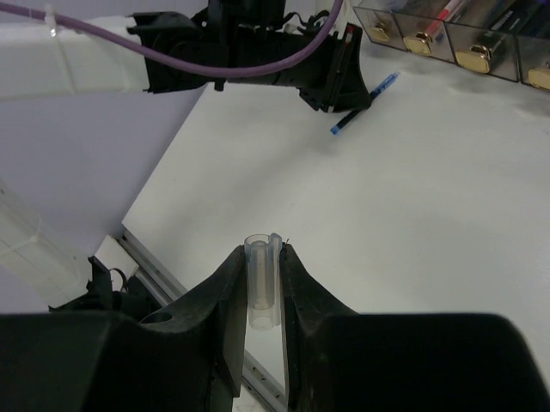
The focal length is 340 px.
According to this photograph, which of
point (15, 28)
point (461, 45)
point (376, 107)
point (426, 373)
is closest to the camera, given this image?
point (426, 373)

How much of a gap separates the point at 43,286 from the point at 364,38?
573 mm

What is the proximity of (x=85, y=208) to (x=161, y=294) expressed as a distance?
31.3cm

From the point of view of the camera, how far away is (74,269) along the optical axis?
424 millimetres

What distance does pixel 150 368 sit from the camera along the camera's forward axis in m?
0.042

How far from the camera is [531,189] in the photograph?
30.4 cm

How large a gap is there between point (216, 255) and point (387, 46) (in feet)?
1.310

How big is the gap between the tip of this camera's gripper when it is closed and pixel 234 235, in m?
0.365

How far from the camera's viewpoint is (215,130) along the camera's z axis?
676 millimetres

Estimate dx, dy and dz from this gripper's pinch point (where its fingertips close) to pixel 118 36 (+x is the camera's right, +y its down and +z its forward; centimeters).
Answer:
(-12.4, -15.9, 12.4)

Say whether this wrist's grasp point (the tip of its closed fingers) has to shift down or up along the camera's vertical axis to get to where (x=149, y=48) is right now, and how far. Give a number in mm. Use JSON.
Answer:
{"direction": "up", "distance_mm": 154}

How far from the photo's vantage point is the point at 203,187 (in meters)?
0.613

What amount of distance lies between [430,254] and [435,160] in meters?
0.108

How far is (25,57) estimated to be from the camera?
10.48 inches

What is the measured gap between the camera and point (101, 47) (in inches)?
10.96

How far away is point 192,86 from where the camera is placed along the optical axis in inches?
12.76

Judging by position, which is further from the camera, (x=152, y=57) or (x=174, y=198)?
(x=174, y=198)

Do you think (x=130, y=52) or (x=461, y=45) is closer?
(x=130, y=52)

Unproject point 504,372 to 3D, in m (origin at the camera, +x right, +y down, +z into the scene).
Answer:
(0.020, 0.015, 0.030)

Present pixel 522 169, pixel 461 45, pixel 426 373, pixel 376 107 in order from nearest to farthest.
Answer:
1. pixel 426 373
2. pixel 522 169
3. pixel 461 45
4. pixel 376 107

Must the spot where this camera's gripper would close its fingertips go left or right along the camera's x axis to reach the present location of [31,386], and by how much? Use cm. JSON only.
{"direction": "left", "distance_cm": 1.6}

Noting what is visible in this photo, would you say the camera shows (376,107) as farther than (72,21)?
Yes

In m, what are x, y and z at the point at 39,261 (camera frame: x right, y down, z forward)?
(-0.277, 0.062, 0.391)

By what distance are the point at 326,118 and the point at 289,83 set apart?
13.9cm

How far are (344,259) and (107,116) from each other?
0.585m

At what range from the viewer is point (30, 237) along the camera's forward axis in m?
0.372

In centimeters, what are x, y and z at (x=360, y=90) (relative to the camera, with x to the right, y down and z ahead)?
(10.7, -15.1, 43.2)
